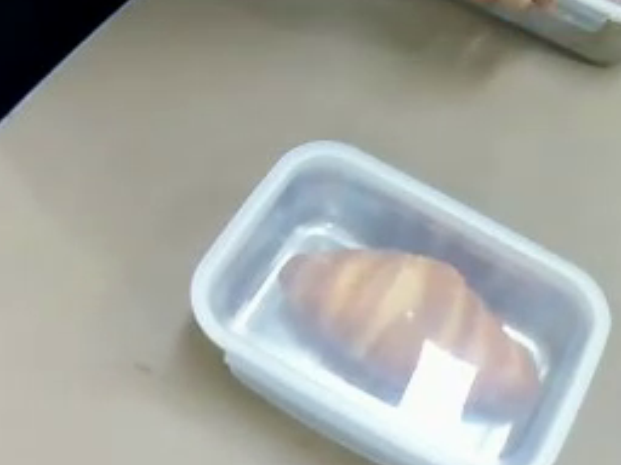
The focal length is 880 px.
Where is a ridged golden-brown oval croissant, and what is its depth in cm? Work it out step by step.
Position in the image: (377, 303)
Endpoints: (286, 299), (521, 347)
Apparent span = sqrt((521 - 286)^2 + (347 - 299)^2) = 240 px
True span: about 12.8 cm
Distance = focal length * true span / apparent span = 880 * 12.8 / 240 = 46.9 cm
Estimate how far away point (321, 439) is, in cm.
44.4
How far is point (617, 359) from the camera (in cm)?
50.4
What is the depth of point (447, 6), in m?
0.618
